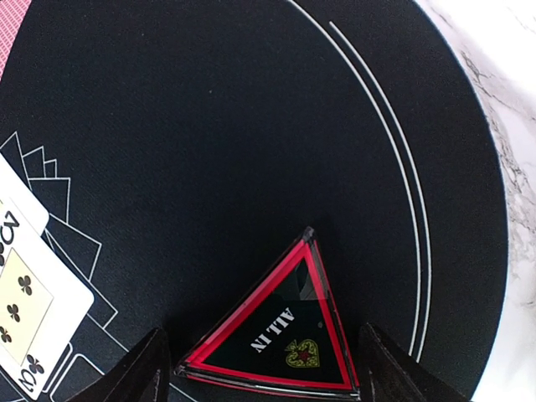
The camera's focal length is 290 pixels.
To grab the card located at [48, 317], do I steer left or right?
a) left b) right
a
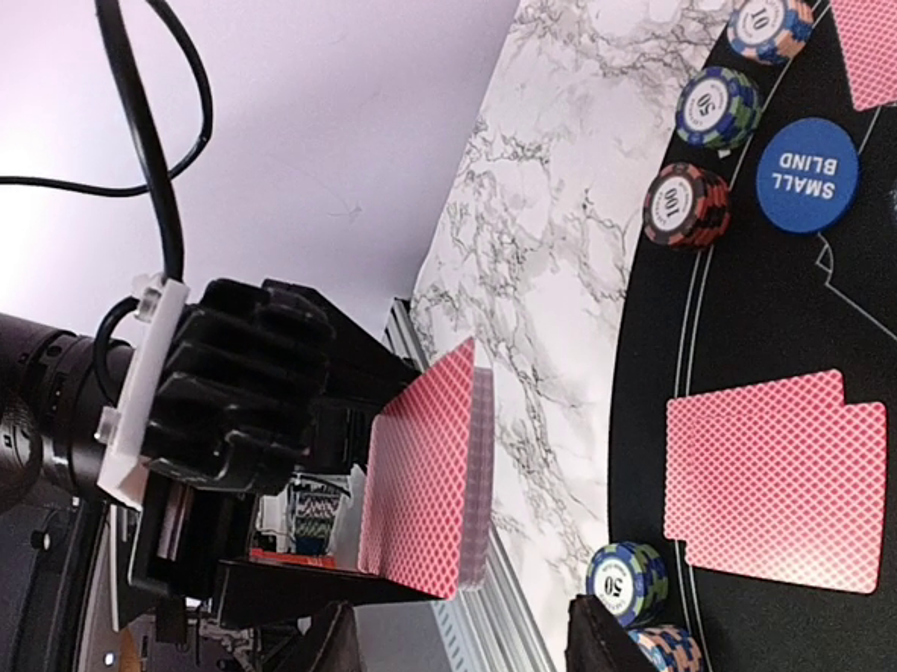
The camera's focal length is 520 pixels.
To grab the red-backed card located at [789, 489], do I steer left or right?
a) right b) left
a
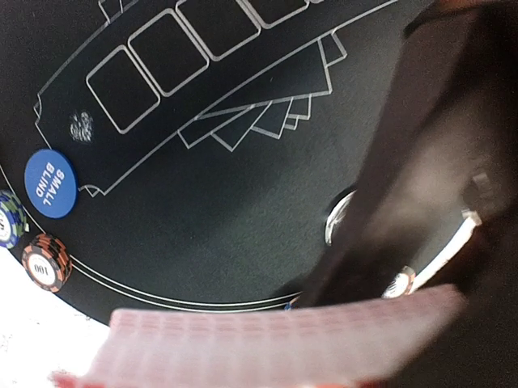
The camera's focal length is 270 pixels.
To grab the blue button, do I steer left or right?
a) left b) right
a
